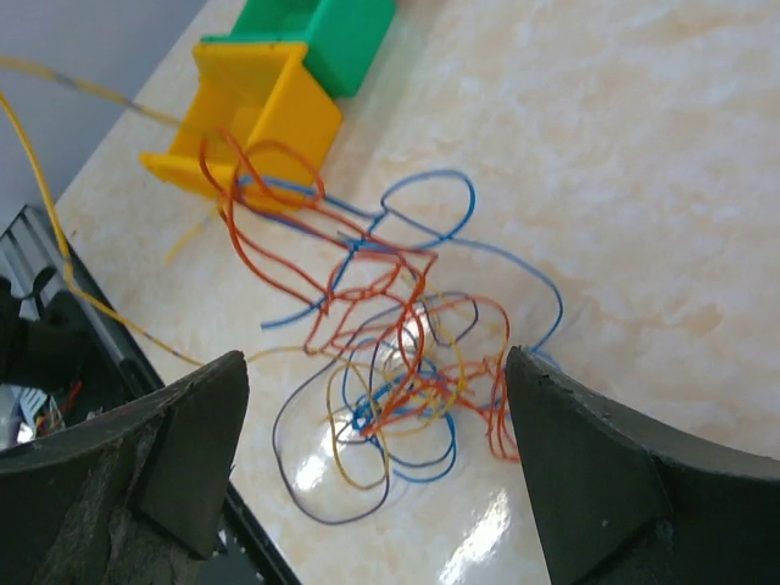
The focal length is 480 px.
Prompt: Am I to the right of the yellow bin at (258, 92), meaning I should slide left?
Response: yes

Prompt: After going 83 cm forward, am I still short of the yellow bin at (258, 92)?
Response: no

